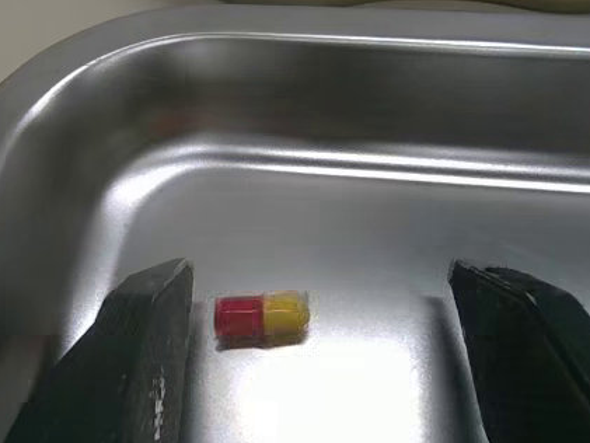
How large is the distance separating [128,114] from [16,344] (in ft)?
0.18

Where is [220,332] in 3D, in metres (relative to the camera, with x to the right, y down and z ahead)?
(-0.014, 0.022, 0.106)

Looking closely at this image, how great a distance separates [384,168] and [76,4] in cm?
11.4

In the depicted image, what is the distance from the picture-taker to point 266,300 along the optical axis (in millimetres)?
108

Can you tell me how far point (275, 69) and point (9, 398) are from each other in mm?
86

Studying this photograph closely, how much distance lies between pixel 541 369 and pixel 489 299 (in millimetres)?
21

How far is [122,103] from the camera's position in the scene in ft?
0.41

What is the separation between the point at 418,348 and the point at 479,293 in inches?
0.74

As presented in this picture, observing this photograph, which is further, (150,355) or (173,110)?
(173,110)

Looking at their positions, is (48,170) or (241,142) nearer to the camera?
(48,170)

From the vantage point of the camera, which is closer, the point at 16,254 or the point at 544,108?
the point at 16,254

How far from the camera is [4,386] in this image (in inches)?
3.86

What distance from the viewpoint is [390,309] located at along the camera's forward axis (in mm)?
114

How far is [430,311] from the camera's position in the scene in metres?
0.11

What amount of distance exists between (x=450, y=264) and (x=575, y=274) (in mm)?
26

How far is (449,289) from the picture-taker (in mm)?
116

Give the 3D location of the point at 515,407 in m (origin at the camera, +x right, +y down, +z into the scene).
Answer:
(0.033, 0.028, 0.083)

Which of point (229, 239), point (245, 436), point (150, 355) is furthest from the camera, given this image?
point (229, 239)

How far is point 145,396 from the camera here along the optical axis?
0.07m

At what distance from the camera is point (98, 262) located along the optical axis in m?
0.12

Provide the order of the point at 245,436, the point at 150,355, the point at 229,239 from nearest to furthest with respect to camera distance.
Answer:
the point at 150,355
the point at 245,436
the point at 229,239

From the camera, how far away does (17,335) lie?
102 millimetres

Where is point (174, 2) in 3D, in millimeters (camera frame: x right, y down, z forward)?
(-38, -68, 171)
